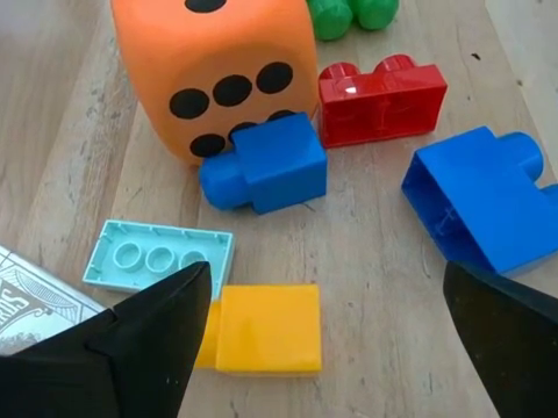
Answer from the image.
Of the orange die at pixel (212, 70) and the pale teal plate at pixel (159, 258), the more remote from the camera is the pale teal plate.
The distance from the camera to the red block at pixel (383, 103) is 18.9 centimetres.
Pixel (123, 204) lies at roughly 20.5 centimetres from the camera.
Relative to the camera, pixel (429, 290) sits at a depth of 16.8 centimetres.
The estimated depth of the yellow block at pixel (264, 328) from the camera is 13.7 centimetres.
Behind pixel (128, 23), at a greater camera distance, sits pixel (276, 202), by 3.8 centimetres.
